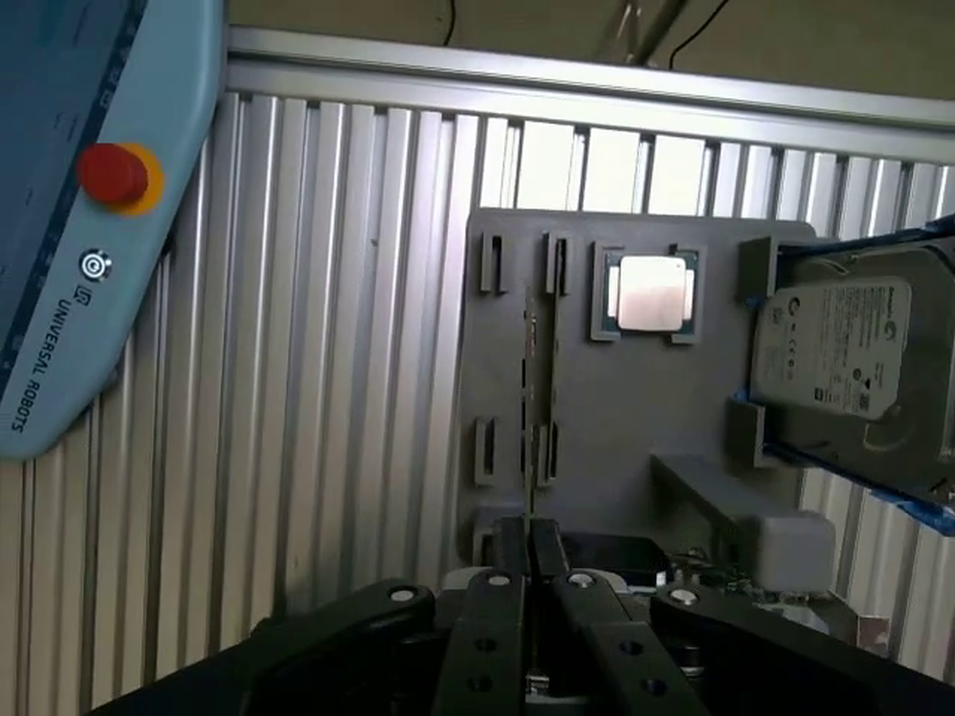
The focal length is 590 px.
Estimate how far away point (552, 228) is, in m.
0.345
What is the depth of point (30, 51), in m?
0.305
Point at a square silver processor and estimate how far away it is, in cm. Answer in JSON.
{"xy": [651, 299], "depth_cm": 33.6}
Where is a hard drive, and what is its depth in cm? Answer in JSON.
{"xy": [854, 346], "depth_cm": 25.9}
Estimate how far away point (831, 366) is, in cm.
27.4
